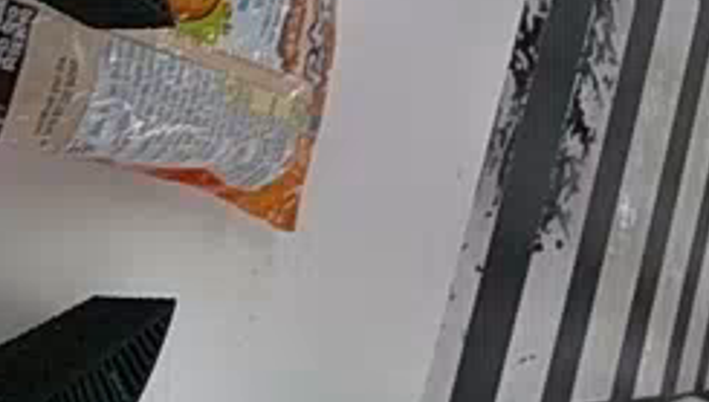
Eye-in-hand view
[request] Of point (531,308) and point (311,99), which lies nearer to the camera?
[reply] Point (311,99).
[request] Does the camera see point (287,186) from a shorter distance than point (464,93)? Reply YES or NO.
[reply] YES.
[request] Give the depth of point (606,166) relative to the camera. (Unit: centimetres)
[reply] Approx. 271.9 centimeters.
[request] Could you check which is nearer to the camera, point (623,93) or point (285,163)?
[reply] Point (285,163).
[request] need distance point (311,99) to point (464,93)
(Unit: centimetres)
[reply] Approx. 23.0 centimeters.
